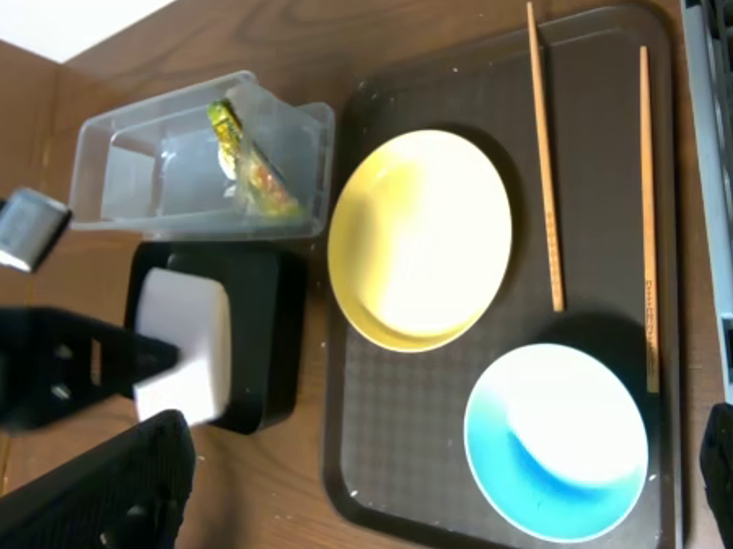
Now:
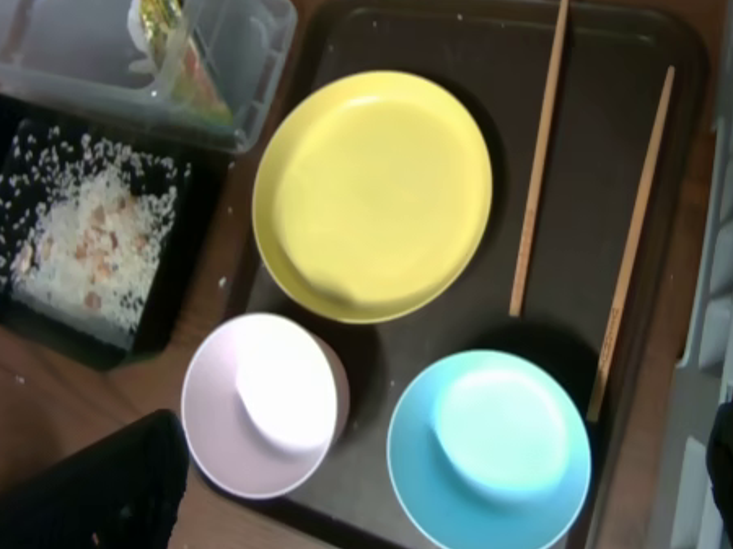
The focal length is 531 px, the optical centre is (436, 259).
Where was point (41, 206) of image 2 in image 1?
hidden
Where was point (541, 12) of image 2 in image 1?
[520, 41]
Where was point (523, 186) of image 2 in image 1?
[539, 194]
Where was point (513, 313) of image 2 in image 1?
[558, 309]
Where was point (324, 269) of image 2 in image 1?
[397, 312]
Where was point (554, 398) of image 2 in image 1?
[604, 377]
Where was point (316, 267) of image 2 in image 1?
[390, 313]
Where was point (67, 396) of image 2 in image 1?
[234, 464]
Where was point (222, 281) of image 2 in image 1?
[323, 343]
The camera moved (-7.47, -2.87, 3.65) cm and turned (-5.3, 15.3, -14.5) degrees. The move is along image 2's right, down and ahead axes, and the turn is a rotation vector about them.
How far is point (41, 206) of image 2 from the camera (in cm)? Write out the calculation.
Same point in image 1: hidden, so can't triangulate
Depth by eye ~ 48.8 cm
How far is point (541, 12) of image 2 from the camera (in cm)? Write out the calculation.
Same point in image 1: (520, 41)
Lens distortion: small
Corrected for the turn = (520, 41) rotated by (5.3, -15.3, 14.5) degrees = (439, -2)
Shift in x = 439 - 541 = -102 px
Pixels from centre = 439 - 436 = 3 px
Depth = (focal length * move right - pixels from centre * move ahead) / shift = (531 * (-7.47) - 3 * 3.65) / (-102) = (-3966.57 - 10.95) / (-102) = -3977.52 / (-102) = 39.0 cm
